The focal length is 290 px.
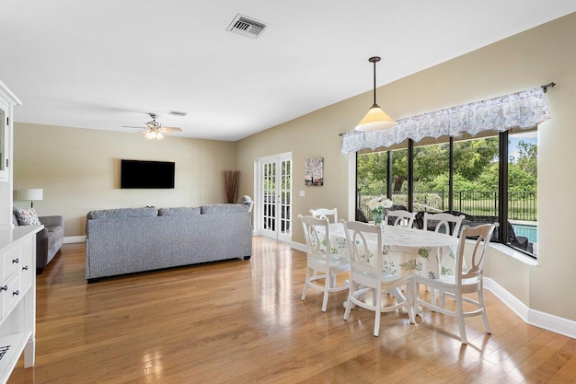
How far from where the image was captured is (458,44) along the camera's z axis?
2952 mm

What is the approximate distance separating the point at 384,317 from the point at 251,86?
10.6 ft

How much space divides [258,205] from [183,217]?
10.9ft

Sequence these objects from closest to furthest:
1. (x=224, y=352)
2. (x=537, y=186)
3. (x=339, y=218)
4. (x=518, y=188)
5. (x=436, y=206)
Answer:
(x=224, y=352), (x=537, y=186), (x=518, y=188), (x=436, y=206), (x=339, y=218)

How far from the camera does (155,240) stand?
415 cm

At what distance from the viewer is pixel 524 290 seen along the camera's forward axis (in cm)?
272

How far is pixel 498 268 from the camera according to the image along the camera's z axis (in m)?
3.19

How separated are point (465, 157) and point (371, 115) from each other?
1.53 metres

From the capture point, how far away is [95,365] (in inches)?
79.3

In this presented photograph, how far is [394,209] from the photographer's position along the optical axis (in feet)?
14.2

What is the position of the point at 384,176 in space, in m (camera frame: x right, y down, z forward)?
(1.43, -0.23, 4.39)

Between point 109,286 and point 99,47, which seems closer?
point 99,47

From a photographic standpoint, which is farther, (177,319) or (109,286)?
(109,286)

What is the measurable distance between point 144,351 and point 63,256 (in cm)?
415

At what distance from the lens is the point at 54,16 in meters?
2.39

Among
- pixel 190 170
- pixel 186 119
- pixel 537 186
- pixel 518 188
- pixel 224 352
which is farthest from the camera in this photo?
pixel 190 170

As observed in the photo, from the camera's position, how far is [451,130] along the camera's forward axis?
3295 mm

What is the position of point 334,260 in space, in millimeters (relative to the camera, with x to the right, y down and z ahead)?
(487, 714, 3087)

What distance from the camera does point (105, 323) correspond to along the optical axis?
8.62ft

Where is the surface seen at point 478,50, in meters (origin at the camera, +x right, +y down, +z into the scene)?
(2.00, -1.49, 3.10)

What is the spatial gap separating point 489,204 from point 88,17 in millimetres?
4366

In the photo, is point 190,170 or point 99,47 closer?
point 99,47

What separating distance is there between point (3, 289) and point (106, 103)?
403cm
